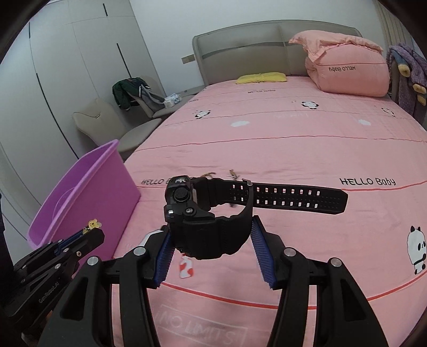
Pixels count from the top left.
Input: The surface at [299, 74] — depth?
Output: ~122.1 cm
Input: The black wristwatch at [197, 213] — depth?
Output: ~8.4 cm
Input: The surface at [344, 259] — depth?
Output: ~18.9 cm
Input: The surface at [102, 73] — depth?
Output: ~106.2 cm
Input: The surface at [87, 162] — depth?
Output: ~44.1 cm
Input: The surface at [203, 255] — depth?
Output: ~8.7 cm
